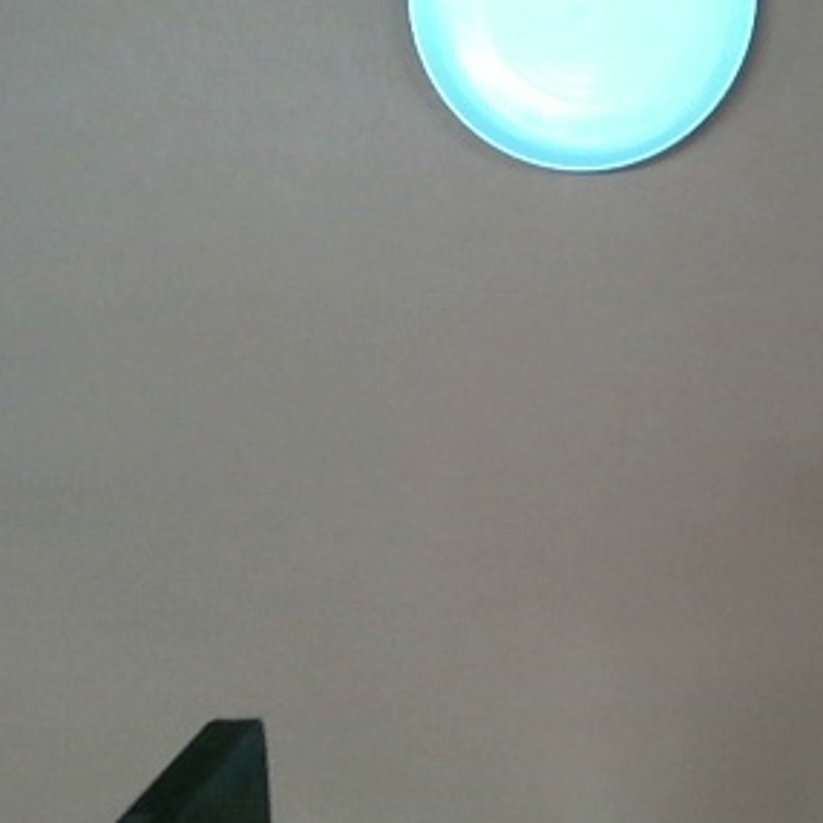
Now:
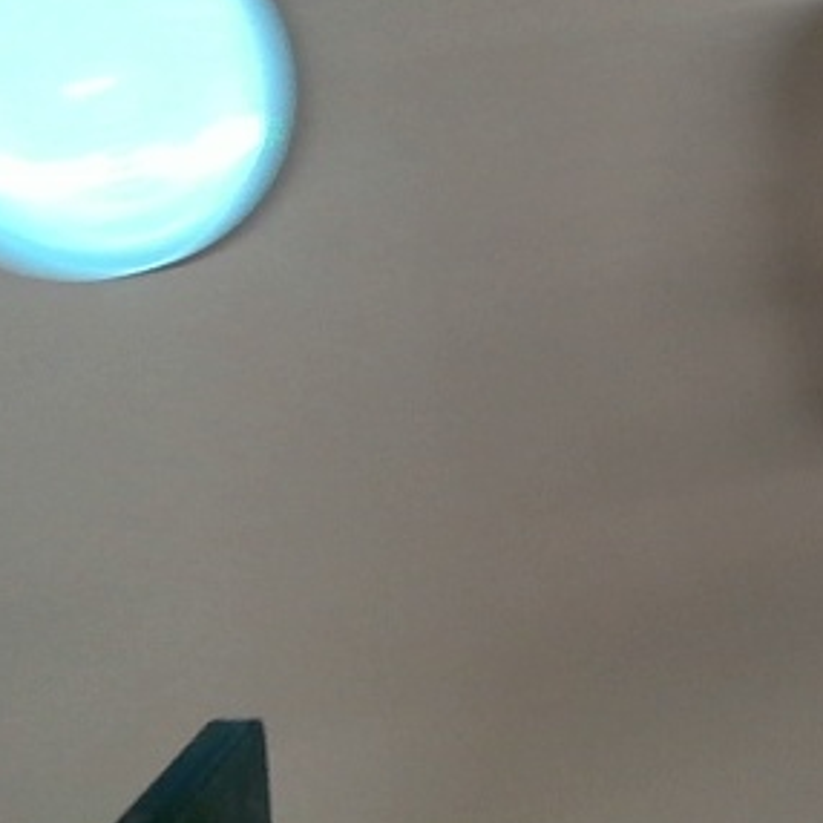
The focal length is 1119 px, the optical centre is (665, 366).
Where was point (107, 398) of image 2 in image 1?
[541, 281]
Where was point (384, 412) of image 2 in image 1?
[785, 338]
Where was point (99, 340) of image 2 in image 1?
[544, 227]
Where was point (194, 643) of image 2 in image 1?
[571, 520]
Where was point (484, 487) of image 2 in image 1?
out of view
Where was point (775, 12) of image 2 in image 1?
out of view
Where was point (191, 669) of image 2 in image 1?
[564, 543]
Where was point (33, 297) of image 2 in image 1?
[496, 178]
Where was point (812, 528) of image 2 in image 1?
out of view
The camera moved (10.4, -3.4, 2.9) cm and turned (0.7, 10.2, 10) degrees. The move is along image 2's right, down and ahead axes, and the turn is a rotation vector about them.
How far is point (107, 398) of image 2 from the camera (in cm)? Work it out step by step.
In image 1: (541, 281)
Lens distortion: small
Without the rotation = (541, 281) rotated by (-0.7, -10.2, -10) degrees = (322, 333)
Shift in x = 322 − 107 = 215 px
Pixels from centre = 322 − 665 = -343 px
Depth = (focal length × move right − pixels from centre × move ahead) ÷ shift = (1119 × 10.4 − (-343) × 2.9) ÷ 215 = (11637.6 − (-994.7)) ÷ 215 = 12632.3 ÷ 215 = 58.8 cm
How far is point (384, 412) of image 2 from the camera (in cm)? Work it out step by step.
In image 1: (785, 338)
Lens distortion: small
Without the rotation = (785, 338) rotated by (-0.7, -10.2, -10) degrees = (581, 349)
Shift in x = 581 − 384 = 197 px
Pixels from centre = 581 − 665 = -84 px
Depth = (focal length × move right − pixels from centre × move ahead) ÷ shift = (1119 × 10.4 − (-84) × 2.9) ÷ 197 = (11637.6 − (-243.6)) ÷ 197 = 11881.2 ÷ 197 = 60.3 cm
